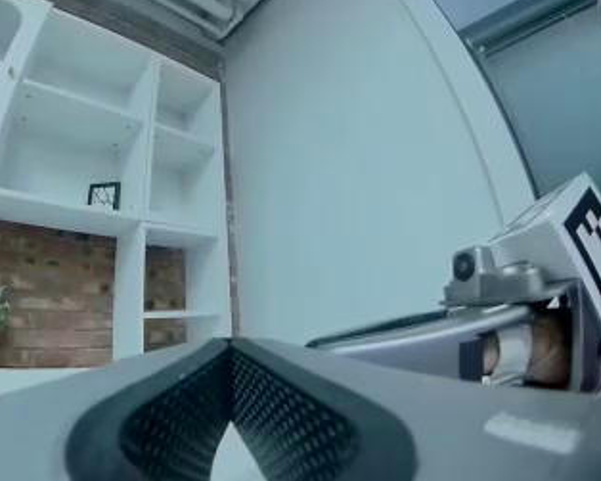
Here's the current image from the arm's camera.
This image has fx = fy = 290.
- larger camera distance the surface at [353, 179] or the surface at [293, 96]: the surface at [293, 96]
- measured depth of the surface at [163, 269]: 101.7 cm
- the surface at [481, 265]/the surface at [98, 4] farther from lens: the surface at [98, 4]
- the surface at [299, 160] camera range: 120.6 cm
- the surface at [242, 244] z distance from camera: 135.1 cm
- estimated 3D distance, the surface at [242, 244] to the surface at [163, 269]: 42.3 cm
